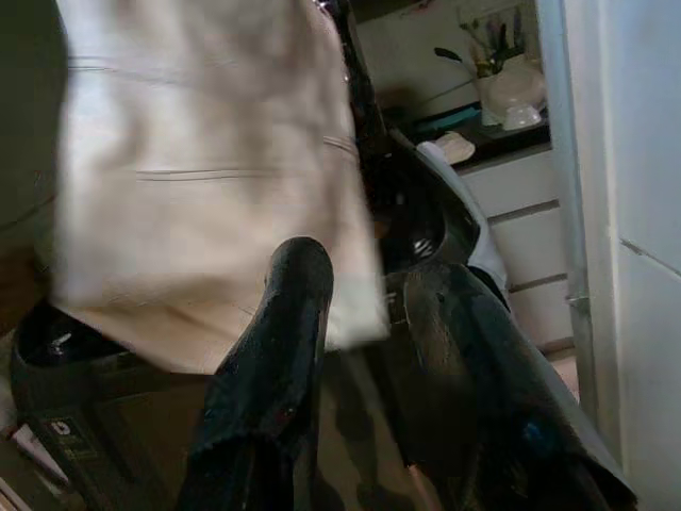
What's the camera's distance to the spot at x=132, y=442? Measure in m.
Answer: It's about 0.435 m away.
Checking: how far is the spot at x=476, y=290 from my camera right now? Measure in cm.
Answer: Depth: 8.2 cm.
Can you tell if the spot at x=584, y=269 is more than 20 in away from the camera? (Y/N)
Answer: N.
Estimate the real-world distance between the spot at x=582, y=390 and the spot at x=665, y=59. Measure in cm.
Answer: I get 31.2 cm.
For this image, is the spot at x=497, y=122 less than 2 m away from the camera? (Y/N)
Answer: Y.
